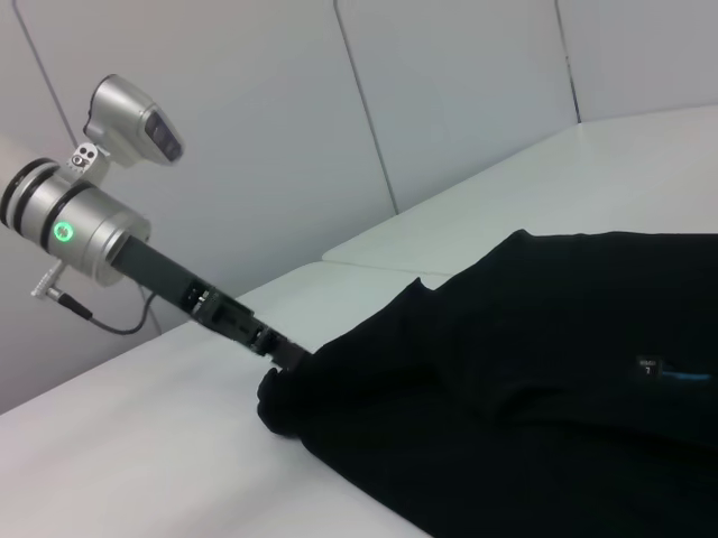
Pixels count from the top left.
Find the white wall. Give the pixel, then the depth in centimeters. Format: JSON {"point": [449, 91], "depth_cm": 107.5}
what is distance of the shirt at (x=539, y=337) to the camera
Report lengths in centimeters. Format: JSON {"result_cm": 51.2}
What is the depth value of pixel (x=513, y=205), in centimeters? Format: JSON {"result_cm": 87.7}
